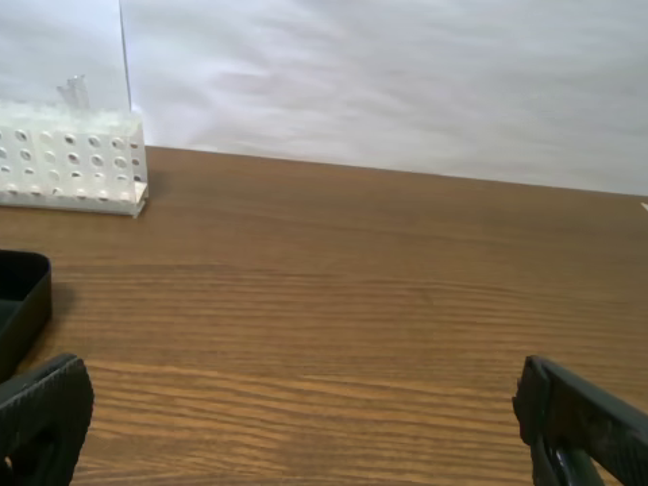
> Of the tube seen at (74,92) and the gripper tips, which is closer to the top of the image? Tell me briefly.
The tube seen at (74,92) is nearer the top of the image than the gripper tips.
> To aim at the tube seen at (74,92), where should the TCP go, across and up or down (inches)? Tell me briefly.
It needs 8.8 inches to the left and 0.2 inches up.
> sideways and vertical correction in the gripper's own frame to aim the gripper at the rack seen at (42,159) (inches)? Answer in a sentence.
The gripper should go 10.2 inches to the left and 2.1 inches down.
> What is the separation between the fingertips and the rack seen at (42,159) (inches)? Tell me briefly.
16.9 inches from the fingertips.
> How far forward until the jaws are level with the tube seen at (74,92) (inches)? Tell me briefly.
14.3 inches forward.
